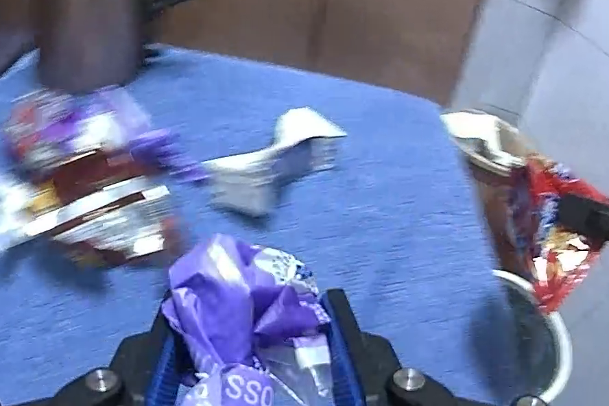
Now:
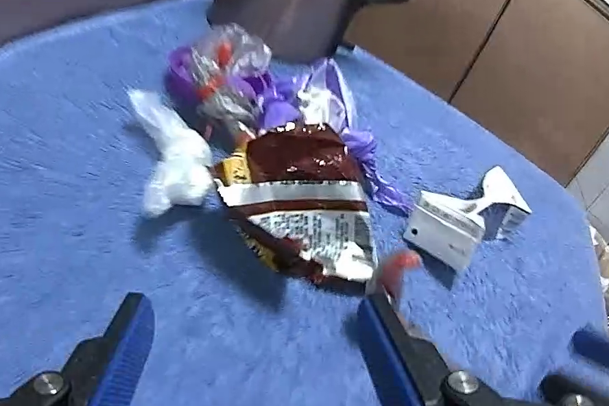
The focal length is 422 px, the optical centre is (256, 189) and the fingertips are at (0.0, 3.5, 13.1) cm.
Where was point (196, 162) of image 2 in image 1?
[20, 209]
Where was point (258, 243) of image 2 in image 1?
[80, 250]
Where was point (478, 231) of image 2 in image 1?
[268, 173]
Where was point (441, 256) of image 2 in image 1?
[245, 207]
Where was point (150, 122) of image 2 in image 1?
out of view
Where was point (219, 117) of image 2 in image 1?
[36, 166]
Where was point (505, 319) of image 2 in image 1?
[337, 239]
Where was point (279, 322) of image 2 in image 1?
[108, 303]
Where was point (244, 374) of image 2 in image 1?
[91, 349]
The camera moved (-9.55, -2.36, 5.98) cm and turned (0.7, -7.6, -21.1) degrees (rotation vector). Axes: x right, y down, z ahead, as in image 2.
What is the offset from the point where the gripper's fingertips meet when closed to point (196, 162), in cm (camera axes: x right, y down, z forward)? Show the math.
In image 1: (20, 209)
Lens distortion: too large to triangulate
Depth by eye ≈ 23.7 cm
Right of the camera = (x − centre x) × depth ÷ focal length = (196 − 256) × 23.7 ÷ 422 = -3.4 cm
Down from the camera = (y − centre y) × depth ÷ focal length = (162 − 189) × 23.7 ÷ 422 = -1.5 cm
Offset = (right, down, depth) − fingertips = (-3.4, -1.5, 23.7) − (0.0, 3.5, 13.1) = (-3.4, -5.0, 10.6) cm
Between the fingers? no
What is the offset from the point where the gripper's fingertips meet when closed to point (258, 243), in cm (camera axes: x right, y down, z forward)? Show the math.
In image 1: (80, 250)
Lens distortion: too large to triangulate
Depth by eye ≈ 22.2 cm
Right of the camera = (x − centre x) × depth ÷ focal length = (258 − 256) × 22.2 ÷ 422 = 0.1 cm
Down from the camera = (y − centre y) × depth ÷ focal length = (243 − 189) × 22.2 ÷ 422 = 2.8 cm
Offset = (right, down, depth) − fingertips = (0.1, 2.8, 22.2) − (0.0, 3.5, 13.1) = (0.1, -0.7, 9.1) cm
Between the fingers? no
